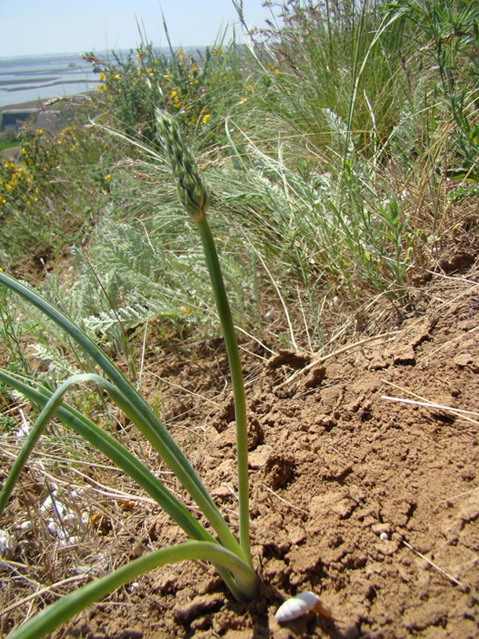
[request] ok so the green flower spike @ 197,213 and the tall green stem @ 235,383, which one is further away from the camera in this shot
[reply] Looks like the tall green stem.
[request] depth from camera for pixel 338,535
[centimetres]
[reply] I'd estimate 30.9 centimetres.
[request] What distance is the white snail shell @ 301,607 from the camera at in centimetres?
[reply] The camera is 26.8 centimetres from the white snail shell @ 301,607.
